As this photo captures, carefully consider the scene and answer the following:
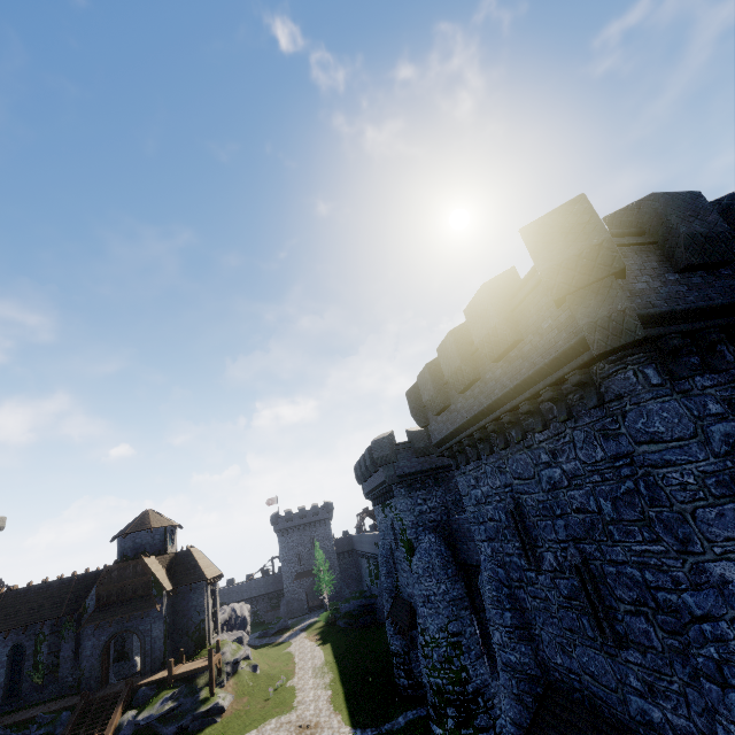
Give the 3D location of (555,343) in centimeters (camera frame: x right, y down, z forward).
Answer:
(423, -53, 827)

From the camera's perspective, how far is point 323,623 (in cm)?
5269

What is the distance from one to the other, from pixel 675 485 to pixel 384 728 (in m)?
26.7

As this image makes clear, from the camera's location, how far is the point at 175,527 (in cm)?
3966

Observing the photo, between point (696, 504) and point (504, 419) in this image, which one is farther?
point (504, 419)

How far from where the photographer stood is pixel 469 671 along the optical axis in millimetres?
20125

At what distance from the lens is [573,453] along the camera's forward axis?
8.84 metres

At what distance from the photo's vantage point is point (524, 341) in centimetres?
929

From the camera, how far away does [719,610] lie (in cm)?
601

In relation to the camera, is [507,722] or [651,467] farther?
[507,722]

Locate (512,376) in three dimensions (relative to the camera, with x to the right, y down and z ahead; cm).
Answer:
(393, 23, 995)

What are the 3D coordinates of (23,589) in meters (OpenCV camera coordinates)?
(-32.96, 21.30, 35.22)

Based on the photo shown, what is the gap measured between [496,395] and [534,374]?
1.84 m

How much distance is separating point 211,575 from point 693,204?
150 feet

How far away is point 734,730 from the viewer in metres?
5.81

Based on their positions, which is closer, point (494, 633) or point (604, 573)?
point (604, 573)

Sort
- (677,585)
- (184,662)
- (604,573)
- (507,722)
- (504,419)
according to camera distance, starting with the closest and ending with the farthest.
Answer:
(677,585) < (604,573) < (504,419) < (507,722) < (184,662)

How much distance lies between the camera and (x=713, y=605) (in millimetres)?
6098

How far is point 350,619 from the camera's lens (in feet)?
159

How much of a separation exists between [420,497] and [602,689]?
53.0 ft

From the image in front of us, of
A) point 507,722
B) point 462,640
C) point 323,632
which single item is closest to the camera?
point 507,722

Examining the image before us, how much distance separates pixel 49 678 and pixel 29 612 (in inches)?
232

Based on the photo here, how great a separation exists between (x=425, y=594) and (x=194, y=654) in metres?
26.9
